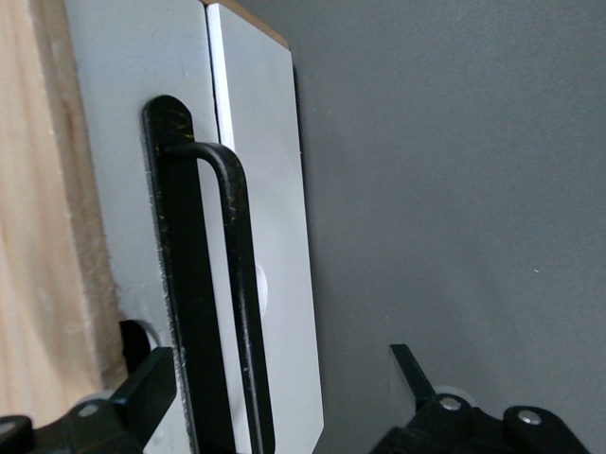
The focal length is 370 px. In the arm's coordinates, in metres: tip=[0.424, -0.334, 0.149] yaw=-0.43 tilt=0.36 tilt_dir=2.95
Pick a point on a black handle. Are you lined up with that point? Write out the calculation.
Black handle: pixel (167, 117)
Going straight down, the gripper lands at: (358, 273)
Error right in the image ≈ -0.049 m
Error up in the image ≈ 0.112 m
Image right, in the arm's axes = (cos(yaw), sin(yaw)) = (cos(-0.43), sin(-0.43)) = (0.909, -0.417)
Image up, in the arm's axes = (-sin(yaw), cos(yaw)) = (0.417, 0.909)
Move = error right × image right + error up × image up = -0.049 × (0.909, -0.417) + 0.112 × (0.417, 0.909) = (0.002, 0.122) m
Target = tip + move = (0.424, -0.334) + (0.002, 0.122) = (0.426, -0.212) m
Length of the move = √(0.002² + 0.122²) = 0.122 m
Lined up (within 0.02 m)? 0.122 ≥ 0.02, so no
